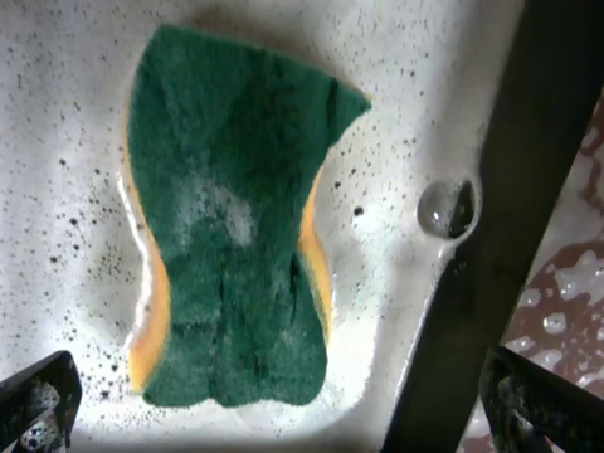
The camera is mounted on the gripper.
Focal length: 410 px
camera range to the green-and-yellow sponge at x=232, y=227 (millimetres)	120
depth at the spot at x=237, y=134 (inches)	4.4
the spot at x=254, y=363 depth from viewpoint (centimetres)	13.6
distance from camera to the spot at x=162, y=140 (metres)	0.109
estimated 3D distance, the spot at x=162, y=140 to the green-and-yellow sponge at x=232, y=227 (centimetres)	3.1
